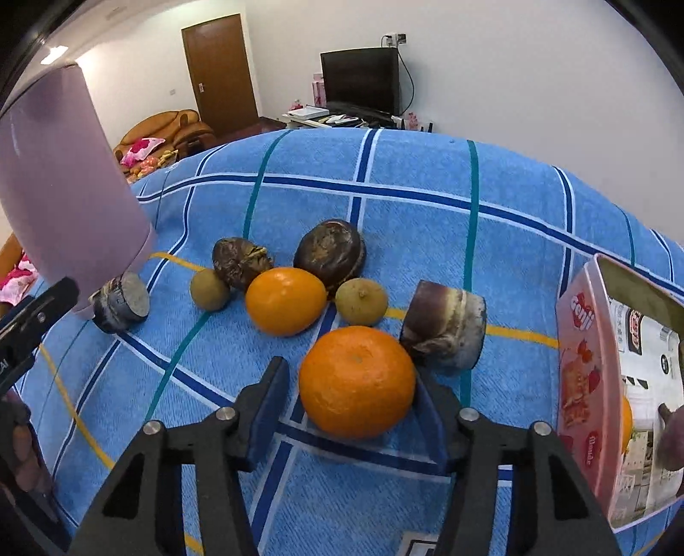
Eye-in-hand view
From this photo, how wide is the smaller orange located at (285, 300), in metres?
0.042 metres.
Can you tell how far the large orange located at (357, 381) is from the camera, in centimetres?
8.8 centimetres.
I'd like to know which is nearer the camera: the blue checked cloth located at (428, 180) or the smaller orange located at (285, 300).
The smaller orange.
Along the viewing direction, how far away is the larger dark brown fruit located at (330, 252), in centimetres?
14.2 centimetres.
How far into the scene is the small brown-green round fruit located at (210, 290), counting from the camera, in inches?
5.6 inches.
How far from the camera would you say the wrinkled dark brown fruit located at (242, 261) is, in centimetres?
14.2 centimetres.
